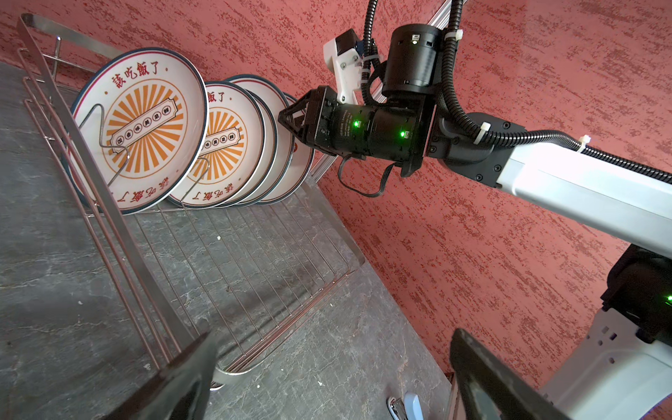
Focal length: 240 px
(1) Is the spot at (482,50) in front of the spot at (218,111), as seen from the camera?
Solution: No
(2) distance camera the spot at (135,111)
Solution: Roughly 274 mm
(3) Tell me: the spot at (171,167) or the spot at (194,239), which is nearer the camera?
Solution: The spot at (171,167)
